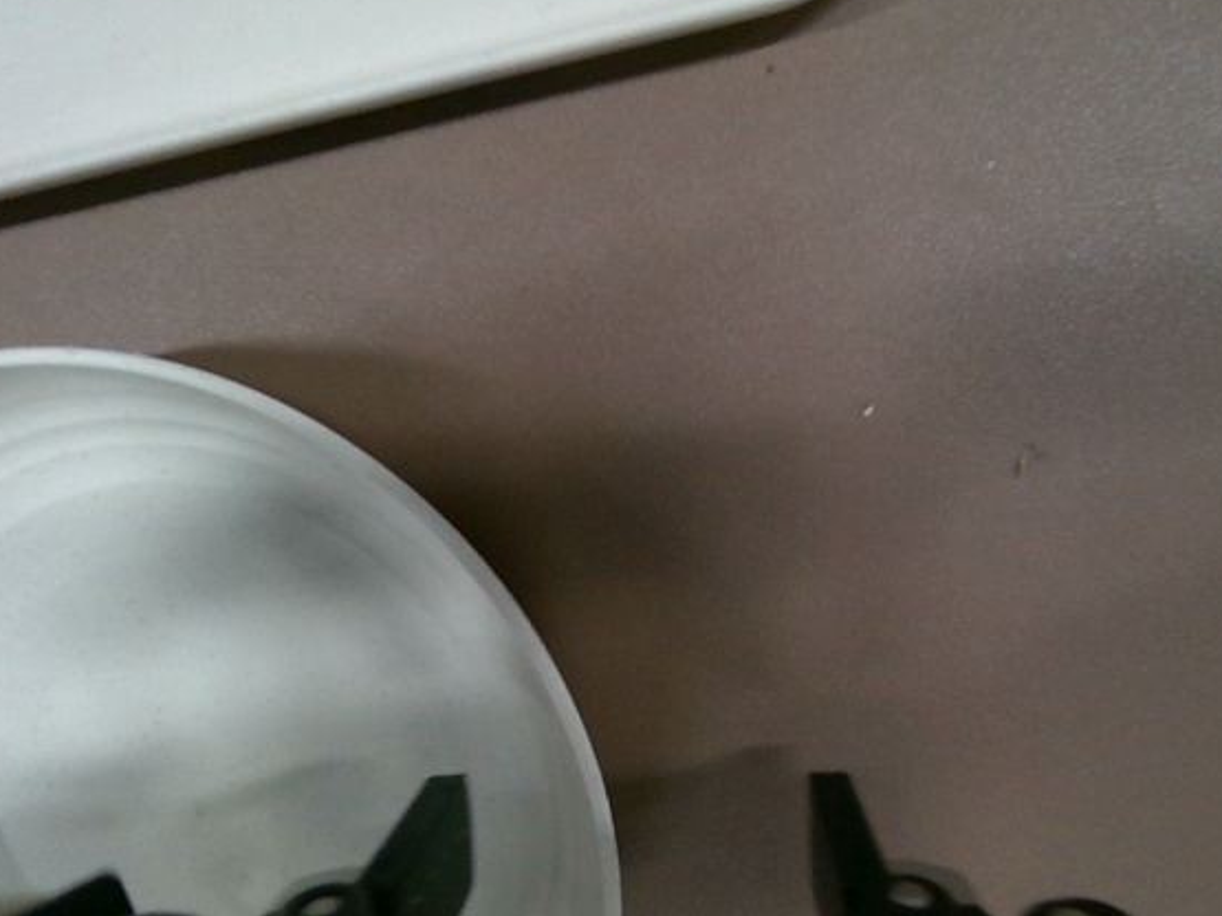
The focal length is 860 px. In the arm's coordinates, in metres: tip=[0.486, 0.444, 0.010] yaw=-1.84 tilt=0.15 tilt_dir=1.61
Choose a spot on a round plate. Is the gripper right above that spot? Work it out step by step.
Round plate: pixel (245, 639)
Spot straight below the gripper: (638, 809)
Error right in the picture ≈ -0.085 m
Error up in the picture ≈ 0.029 m
Picture right, in the arm's axes = (cos(yaw), sin(yaw)) = (cos(-1.84), sin(-1.84)) = (-0.266, -0.964)
Picture up, in the arm's axes = (-sin(yaw), cos(yaw)) = (0.964, -0.266)
Move = error right × picture right + error up × picture up = -0.085 × (-0.266, -0.964) + 0.029 × (0.964, -0.266) = (0.051, 0.074) m
Target = tip + move = (0.486, 0.444) + (0.051, 0.074) = (0.537, 0.518) m
Distance to move = √(0.051² + 0.074²) = 0.090 m
Lined up (within 0.02 m)? 0.090 ≥ 0.02, so no
